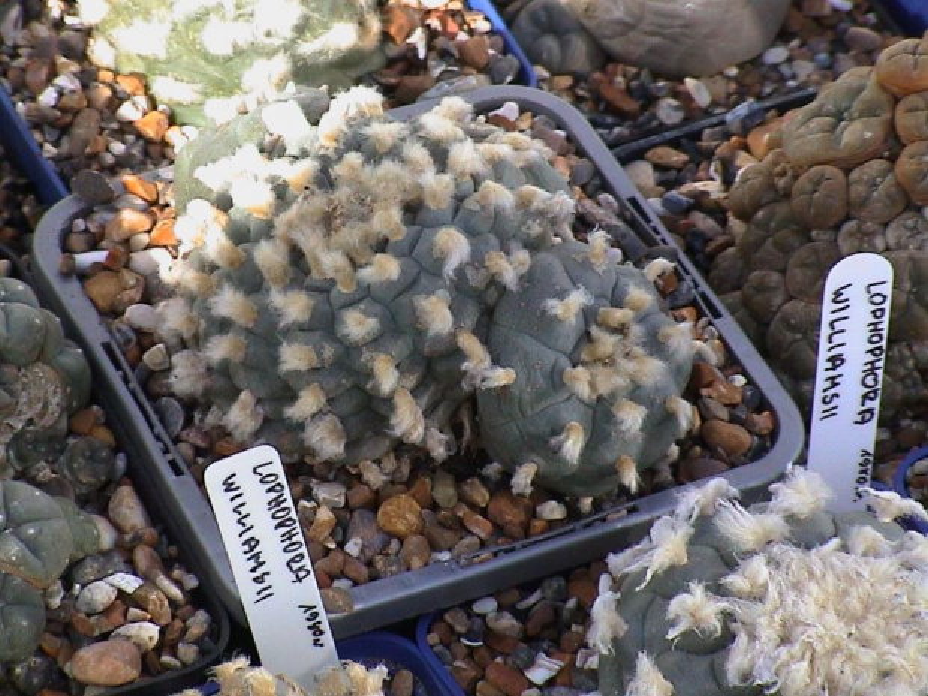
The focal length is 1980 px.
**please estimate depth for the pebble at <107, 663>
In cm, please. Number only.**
36

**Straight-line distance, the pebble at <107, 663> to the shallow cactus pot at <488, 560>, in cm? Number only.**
8

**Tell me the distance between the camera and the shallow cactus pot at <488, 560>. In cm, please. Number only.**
38

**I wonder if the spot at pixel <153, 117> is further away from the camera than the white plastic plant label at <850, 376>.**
Yes

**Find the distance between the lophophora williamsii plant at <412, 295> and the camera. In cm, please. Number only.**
37

